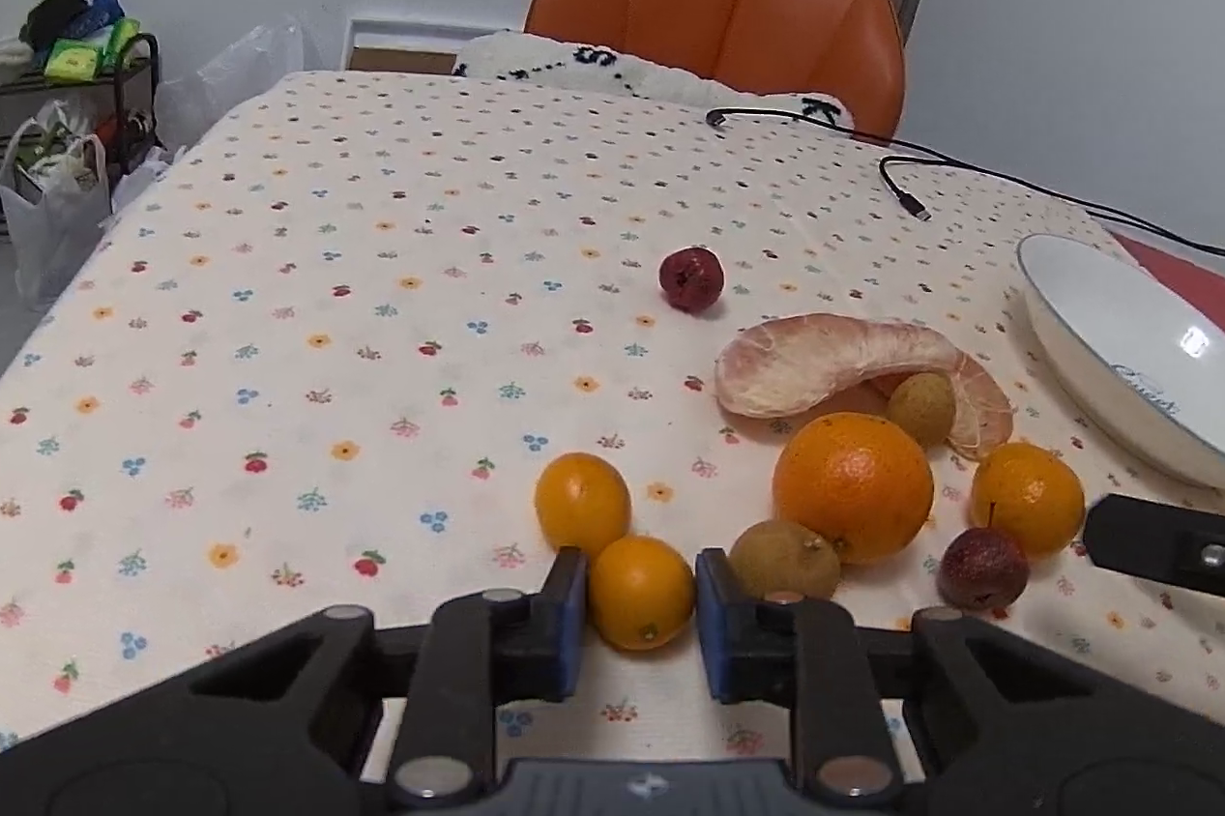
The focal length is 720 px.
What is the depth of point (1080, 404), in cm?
29.2
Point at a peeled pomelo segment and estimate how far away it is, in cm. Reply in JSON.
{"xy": [784, 366], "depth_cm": 22.6}
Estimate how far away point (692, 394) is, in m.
0.237
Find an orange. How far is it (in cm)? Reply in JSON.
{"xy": [854, 480], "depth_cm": 17.2}
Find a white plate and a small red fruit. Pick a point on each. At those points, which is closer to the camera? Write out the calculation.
White plate: at (1149, 366), depth ≈ 34.2 cm
Small red fruit: at (687, 275), depth ≈ 26.7 cm
Compare the depths: 26.7 < 34.2
Answer: small red fruit
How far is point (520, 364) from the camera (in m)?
0.230
